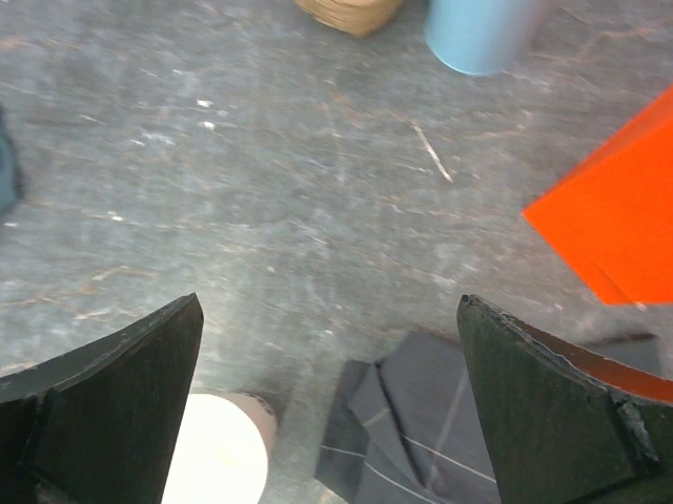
Query: From the wrist camera, does the orange bag @ (658,219) show up left or right of the gripper?
Result: Right.
Query: How far do I need to slide sideways to line up with the round white plastic sip lid @ (219,461)?
Result: Left by 7.0 centimetres.
Query: How far to go forward till I'm level with the orange bag @ (658,219)?
Result: 10.6 centimetres.
Query: Should the TCP slide left or right to align with the grey checked cloth @ (405,448)?
Result: Right.
